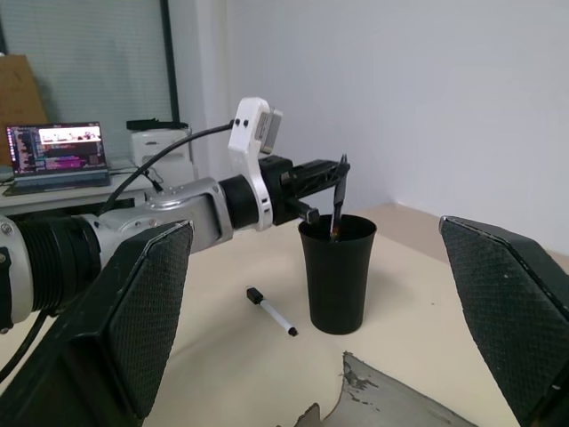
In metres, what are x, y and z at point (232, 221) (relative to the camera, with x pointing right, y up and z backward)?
(-0.042, -0.008, -0.313)

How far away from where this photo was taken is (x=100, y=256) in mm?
231

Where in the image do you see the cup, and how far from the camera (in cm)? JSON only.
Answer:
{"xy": [337, 277], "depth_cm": 35.5}

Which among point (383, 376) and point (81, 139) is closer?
point (383, 376)

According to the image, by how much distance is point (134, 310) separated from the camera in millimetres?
65

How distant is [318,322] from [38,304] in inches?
10.38

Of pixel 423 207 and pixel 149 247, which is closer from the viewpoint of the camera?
pixel 149 247

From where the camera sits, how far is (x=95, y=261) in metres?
0.229

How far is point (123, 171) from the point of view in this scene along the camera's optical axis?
1.334 m

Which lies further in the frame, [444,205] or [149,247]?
[444,205]

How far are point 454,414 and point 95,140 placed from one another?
1266 millimetres

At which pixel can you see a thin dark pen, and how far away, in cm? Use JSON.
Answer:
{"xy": [338, 198], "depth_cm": 38.2}

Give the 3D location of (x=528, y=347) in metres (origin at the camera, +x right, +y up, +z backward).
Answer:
(0.047, -0.025, -0.065)

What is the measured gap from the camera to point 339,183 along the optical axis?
0.376 m

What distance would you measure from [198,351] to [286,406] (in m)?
0.114

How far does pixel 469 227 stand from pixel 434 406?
0.254 m

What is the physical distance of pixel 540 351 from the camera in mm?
63

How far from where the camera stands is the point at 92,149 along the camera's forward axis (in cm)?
118.9

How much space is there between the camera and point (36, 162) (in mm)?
1124
